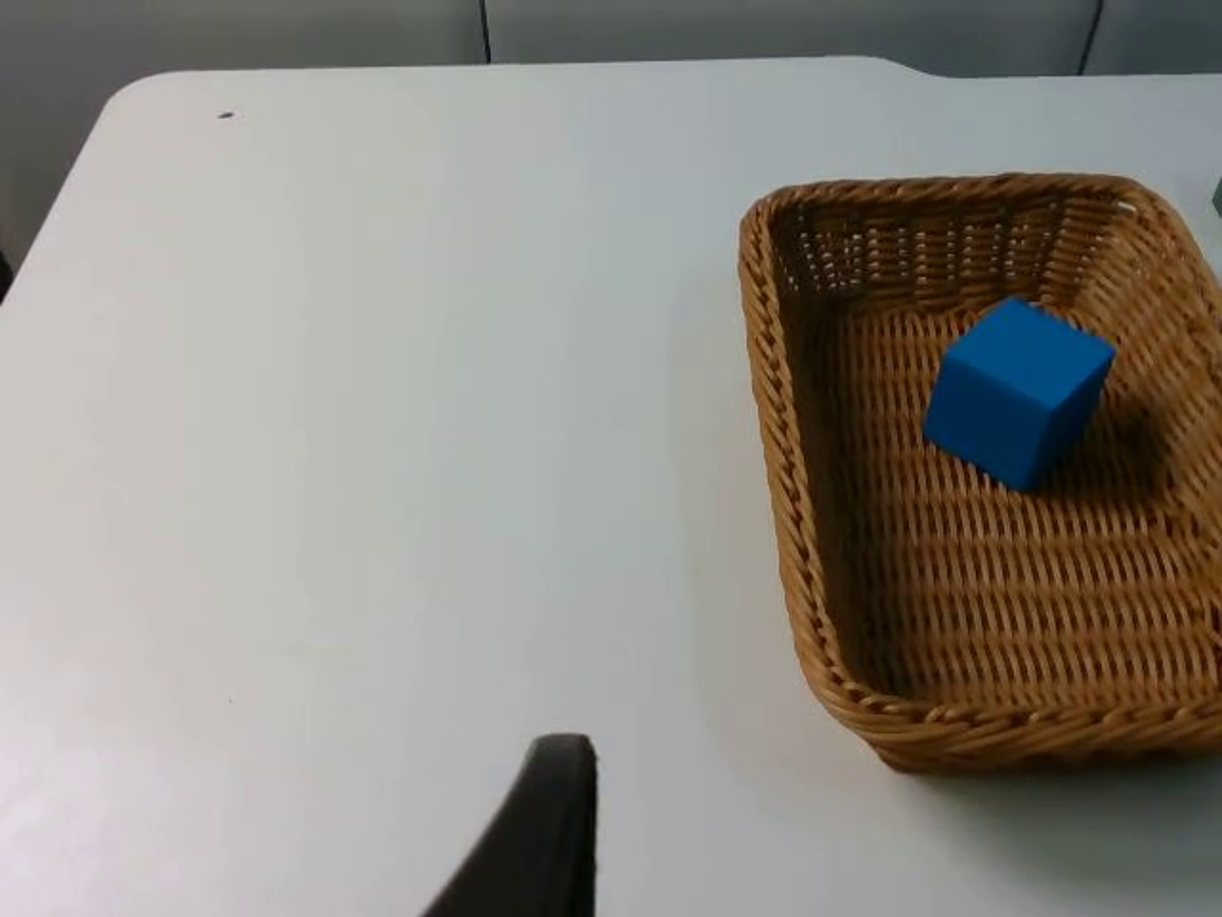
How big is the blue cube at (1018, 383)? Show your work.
Actual size ≈ 6.9 cm
Edge pixels: (978, 466), (1051, 316)
Size in the image = √((1051 - 978)² + (466 - 316)²) = 167 px
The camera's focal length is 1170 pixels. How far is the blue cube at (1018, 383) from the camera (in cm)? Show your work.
Distance = focal length × actual size / size in the image = 1170 × 6.9 / 167 = 48.3 cm
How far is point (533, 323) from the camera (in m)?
0.607
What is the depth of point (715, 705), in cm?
45.5
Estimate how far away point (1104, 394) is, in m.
0.544
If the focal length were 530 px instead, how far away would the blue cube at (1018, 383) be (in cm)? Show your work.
Distance = focal length × actual size / size in the image = 530 × 6.9 / 167 = 21.9 cm
